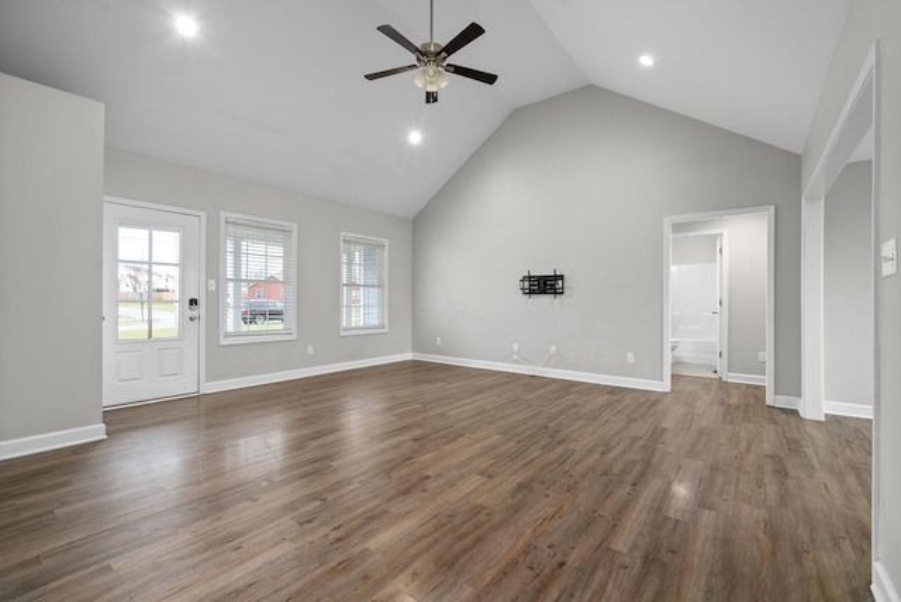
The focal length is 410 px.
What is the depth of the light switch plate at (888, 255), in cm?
144.4
